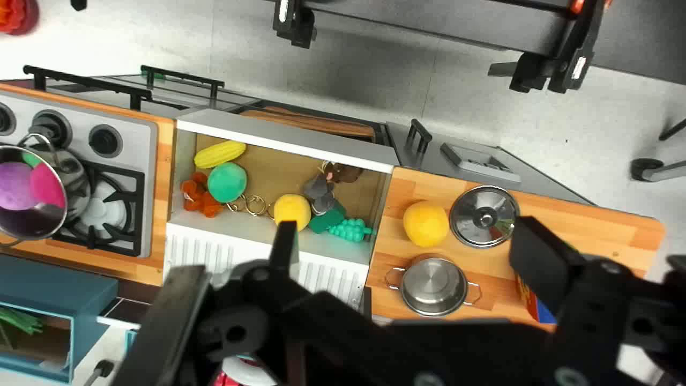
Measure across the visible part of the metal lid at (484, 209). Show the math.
True size ≈ 9.3 cm
Edge pixels: (484, 185), (484, 247)
Size in pixels = 247 - 185 = 62 px
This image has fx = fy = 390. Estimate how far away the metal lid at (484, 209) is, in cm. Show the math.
Distance = focal length × true size / size in pixels = 390 × 9.3 / 62 = 58.5 cm
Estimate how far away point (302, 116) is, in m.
0.93
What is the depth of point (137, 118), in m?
0.59
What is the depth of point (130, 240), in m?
0.63
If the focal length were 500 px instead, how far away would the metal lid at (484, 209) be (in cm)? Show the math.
Distance = focal length × true size / size in pixels = 500 × 9.3 / 62 = 75.0 cm
